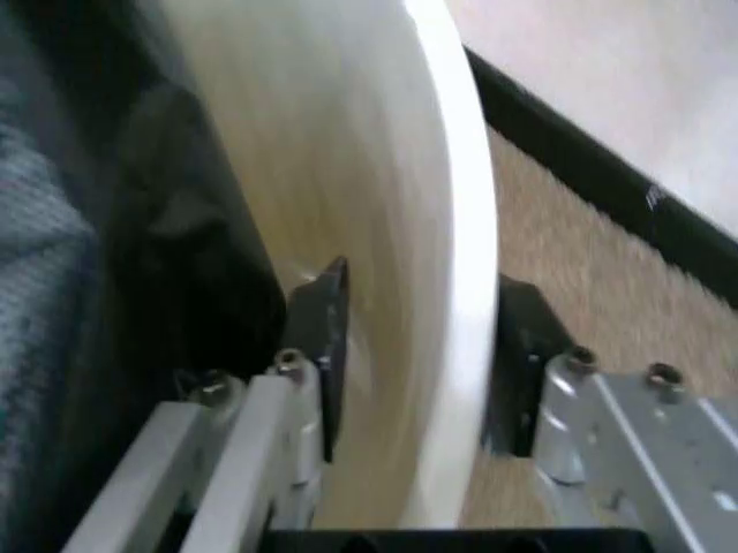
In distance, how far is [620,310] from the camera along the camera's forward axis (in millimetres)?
387

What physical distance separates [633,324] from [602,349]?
40mm

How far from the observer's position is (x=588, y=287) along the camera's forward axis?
0.398 m

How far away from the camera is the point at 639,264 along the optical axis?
0.399 metres

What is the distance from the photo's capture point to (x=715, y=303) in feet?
1.252

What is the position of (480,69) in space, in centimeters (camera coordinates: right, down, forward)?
(13.7, -18.9, 44.6)

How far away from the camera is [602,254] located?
0.406 metres

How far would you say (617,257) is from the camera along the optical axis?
1.324 ft

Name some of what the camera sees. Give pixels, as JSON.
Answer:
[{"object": "cream wall", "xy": [381, 232]}]

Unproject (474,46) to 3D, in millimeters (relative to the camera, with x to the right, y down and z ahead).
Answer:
(128, -206, 438)

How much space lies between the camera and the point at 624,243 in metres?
0.408

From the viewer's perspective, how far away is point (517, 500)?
1.107 ft

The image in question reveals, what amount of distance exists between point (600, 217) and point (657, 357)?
0.410 ft
